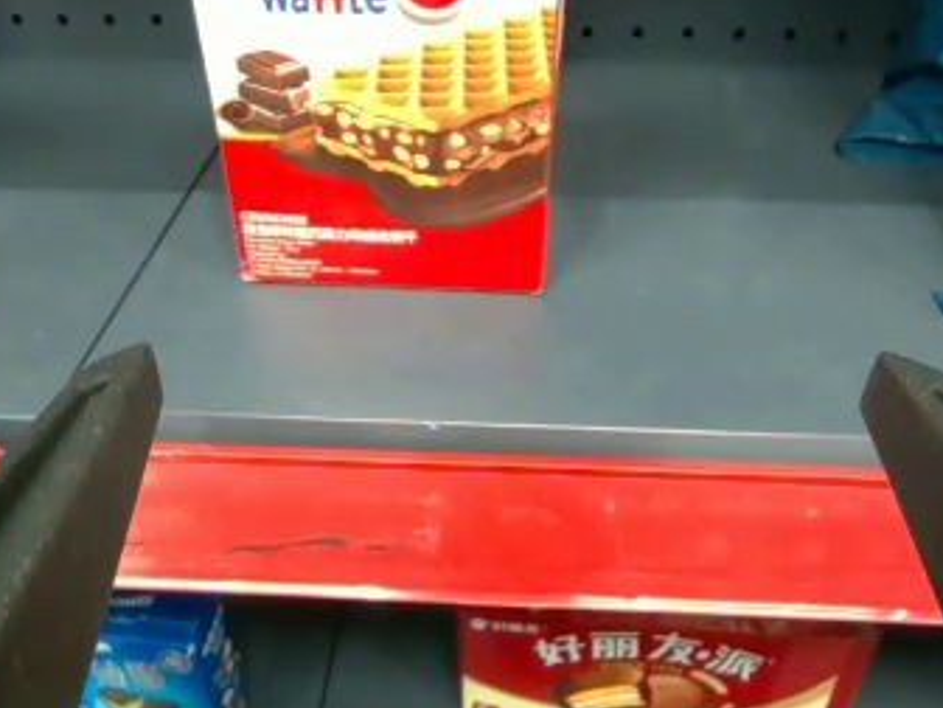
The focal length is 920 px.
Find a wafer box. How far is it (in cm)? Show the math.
Position in the image: (380, 4)
Edges: (211, 96), (554, 96)
Span in the image = 554 - 211 = 343 px
Actual span: about 10.3 cm
Depth = focal length * actual span / span in the image = 920 * 10.3 / 343 = 27.6 cm
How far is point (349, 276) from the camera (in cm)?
30.9
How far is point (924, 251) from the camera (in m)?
0.32
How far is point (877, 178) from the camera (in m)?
0.37
